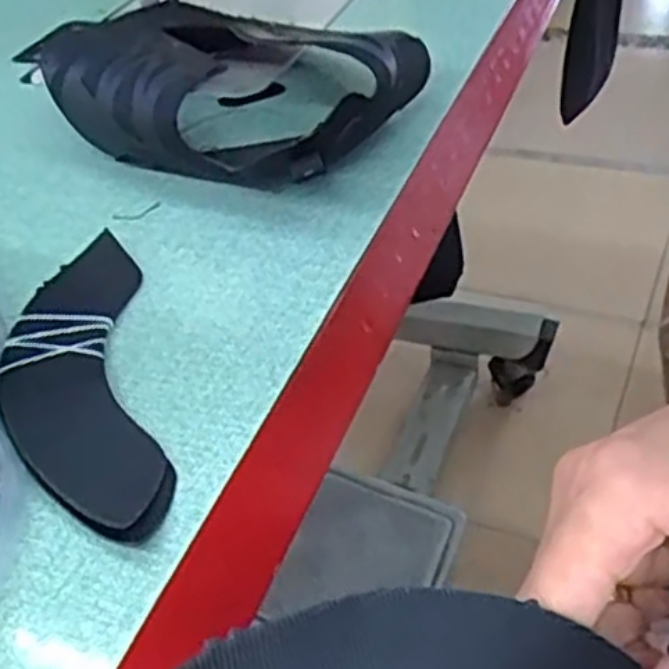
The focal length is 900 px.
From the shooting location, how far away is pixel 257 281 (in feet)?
1.30

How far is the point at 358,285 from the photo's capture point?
15.75 inches

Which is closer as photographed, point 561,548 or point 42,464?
point 561,548

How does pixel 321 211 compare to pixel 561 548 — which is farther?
pixel 321 211

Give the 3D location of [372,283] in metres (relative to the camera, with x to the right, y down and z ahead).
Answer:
(0.017, -0.023, 0.411)

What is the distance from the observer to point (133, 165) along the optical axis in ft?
1.58

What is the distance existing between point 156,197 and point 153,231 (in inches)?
1.19

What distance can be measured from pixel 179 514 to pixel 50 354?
0.327ft

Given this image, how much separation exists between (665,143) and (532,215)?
1.375ft

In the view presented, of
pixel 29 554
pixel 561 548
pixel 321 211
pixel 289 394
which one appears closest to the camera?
pixel 561 548

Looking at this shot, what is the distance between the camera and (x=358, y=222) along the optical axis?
0.42 meters

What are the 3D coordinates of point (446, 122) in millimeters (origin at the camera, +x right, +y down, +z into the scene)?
(62, -118, 501)

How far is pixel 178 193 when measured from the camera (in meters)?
0.46

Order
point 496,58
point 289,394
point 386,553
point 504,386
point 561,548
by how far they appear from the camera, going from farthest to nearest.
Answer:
point 504,386, point 386,553, point 496,58, point 289,394, point 561,548

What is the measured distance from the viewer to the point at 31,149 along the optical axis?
0.52 metres

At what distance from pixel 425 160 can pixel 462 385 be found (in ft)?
2.90

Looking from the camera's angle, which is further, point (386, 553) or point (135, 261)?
point (386, 553)

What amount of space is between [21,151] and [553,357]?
1.03m

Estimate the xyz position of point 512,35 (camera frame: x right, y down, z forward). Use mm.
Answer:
(121, -203, 613)

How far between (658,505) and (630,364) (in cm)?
125.0

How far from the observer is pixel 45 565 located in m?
0.28

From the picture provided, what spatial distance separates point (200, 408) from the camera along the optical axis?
335 mm

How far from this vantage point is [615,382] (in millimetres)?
1398
